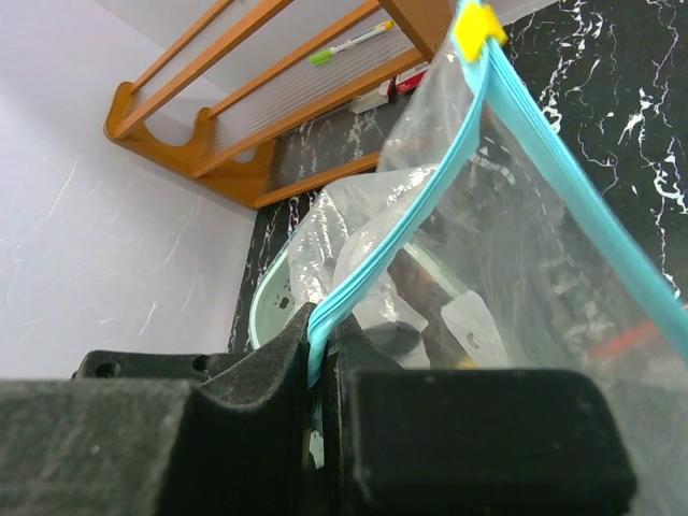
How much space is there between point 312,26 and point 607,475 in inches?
29.16

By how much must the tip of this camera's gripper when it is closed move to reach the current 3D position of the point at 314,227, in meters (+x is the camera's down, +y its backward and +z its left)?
(-0.033, -0.050, 0.006)

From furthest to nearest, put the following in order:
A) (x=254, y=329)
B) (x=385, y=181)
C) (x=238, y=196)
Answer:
(x=238, y=196)
(x=254, y=329)
(x=385, y=181)

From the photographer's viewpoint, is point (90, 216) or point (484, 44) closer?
point (484, 44)

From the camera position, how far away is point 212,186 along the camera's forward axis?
30.10 inches

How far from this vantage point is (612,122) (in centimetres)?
44.4

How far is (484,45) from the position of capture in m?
0.12

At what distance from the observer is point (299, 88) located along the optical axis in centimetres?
60.0

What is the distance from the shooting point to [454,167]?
0.12 metres

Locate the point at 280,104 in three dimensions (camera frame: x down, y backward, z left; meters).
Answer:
(-0.234, -0.627, 0.096)

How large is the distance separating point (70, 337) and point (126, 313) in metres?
0.09

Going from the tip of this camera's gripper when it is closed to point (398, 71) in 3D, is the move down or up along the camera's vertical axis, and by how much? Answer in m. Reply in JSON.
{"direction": "up", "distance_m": 0.225}

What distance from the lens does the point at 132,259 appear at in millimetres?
700

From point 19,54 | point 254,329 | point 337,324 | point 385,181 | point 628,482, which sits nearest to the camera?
point 628,482

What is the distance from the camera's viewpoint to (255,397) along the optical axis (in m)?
0.07

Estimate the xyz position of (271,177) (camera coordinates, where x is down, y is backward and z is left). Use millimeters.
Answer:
(-172, -863, 150)

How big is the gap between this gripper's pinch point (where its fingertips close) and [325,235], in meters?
0.05

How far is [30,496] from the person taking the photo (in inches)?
1.10

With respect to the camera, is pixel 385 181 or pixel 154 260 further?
pixel 154 260

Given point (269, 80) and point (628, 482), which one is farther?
point (269, 80)

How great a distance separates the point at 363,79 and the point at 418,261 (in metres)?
0.37

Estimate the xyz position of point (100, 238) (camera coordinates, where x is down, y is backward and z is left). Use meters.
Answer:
(-0.038, -0.666, 0.388)

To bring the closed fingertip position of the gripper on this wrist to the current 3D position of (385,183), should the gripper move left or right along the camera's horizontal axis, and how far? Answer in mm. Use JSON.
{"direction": "right", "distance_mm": 26}

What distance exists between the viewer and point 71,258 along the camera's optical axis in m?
0.63

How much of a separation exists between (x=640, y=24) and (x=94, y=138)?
75.4 centimetres

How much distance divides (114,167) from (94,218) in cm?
9.3

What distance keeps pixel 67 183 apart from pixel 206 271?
0.27 m
